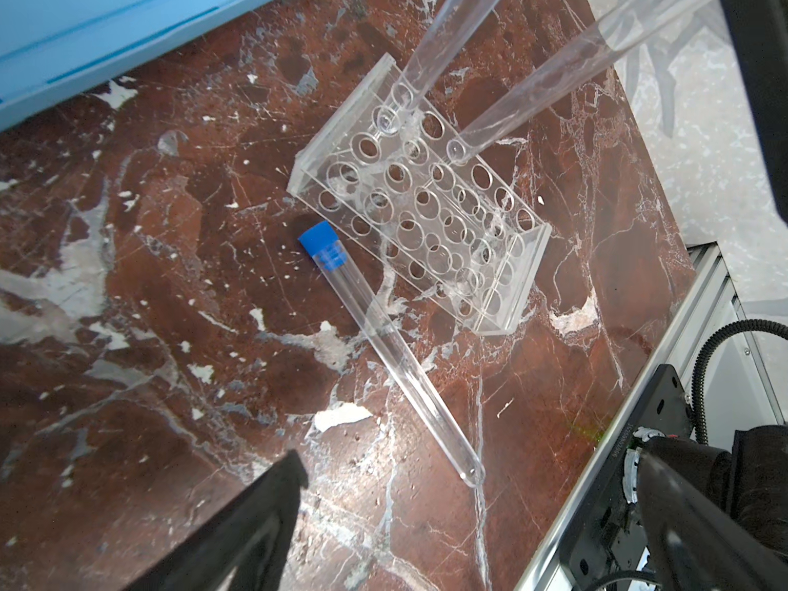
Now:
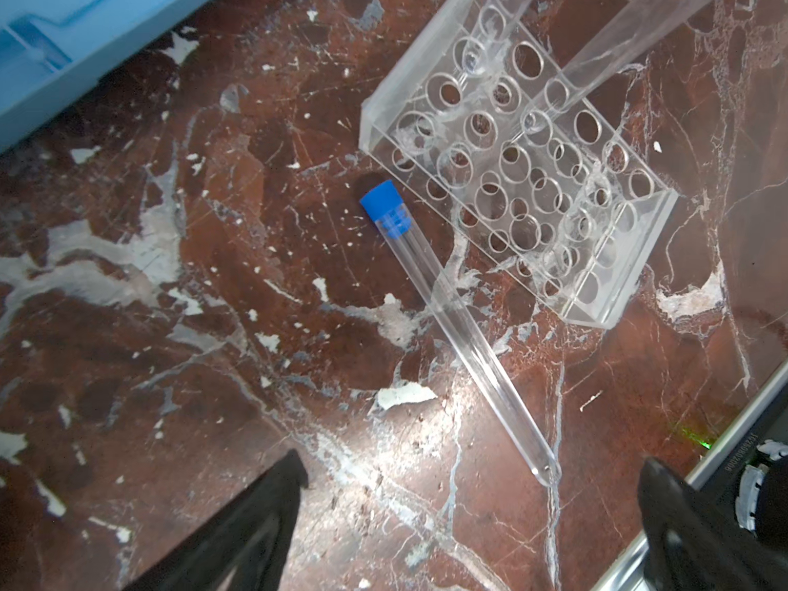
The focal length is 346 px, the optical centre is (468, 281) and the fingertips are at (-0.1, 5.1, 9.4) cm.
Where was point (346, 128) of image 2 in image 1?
[284, 174]
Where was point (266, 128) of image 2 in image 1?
[205, 171]
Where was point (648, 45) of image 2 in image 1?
[524, 120]
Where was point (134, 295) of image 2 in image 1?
[46, 331]
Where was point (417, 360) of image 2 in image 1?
[352, 381]
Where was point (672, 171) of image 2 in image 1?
[553, 219]
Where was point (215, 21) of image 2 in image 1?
[156, 74]
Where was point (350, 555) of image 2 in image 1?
[286, 588]
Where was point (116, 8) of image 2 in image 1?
[56, 55]
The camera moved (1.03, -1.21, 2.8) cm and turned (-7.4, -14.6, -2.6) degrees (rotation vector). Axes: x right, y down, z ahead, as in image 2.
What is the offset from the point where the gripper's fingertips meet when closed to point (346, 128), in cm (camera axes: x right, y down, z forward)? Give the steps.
Match in image 1: (284, 174)
Lens distortion: small
Corrected for the turn = (284, 174) rotated by (7.4, 14.6, 2.6) degrees = (385, 129)
Shift in x = 385 - 346 = 39 px
Pixels from centre = 385 - 468 = -83 px
Depth = (focal length * move right - pixels from centre * move ahead) / shift = (346 * 1.03 - (-83) * 2.8) / 39 = (356.38 - (-232.4)) / 39 = 588.78 / 39 = 15.1 cm
Right of the camera: about -5.3 cm
Down from the camera: about -6.3 cm
Offset = (right, down, depth) - fingertips = (-5.3, -6.3, 15.1) - (-0.1, 5.1, 9.4) = (-5.2, -11.4, 5.7) cm
Is that point where the fingertips would close? no
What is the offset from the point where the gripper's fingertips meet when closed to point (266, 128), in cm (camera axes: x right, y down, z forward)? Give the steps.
Match in image 1: (205, 171)
Lens distortion: small
Corrected for the turn = (205, 171) rotated by (7.4, 14.6, 2.6) degrees = (320, 130)
Shift in x = 320 - 266 = 54 px
Pixels from centre = 320 - 468 = -148 px
Depth = (focal length * move right - pixels from centre * move ahead) / shift = (346 * 1.03 - (-148) * 2.8) / 54 = (356.38 - (-414.4)) / 54 = 770.78 / 54 = 14.3 cm
Right of the camera: about -8.3 cm
Down from the camera: about -5.9 cm
Offset = (right, down, depth) - fingertips = (-8.3, -5.9, 14.3) - (-0.1, 5.1, 9.4) = (-8.2, -11.0, 4.9) cm
Is that point where the fingertips would close? no
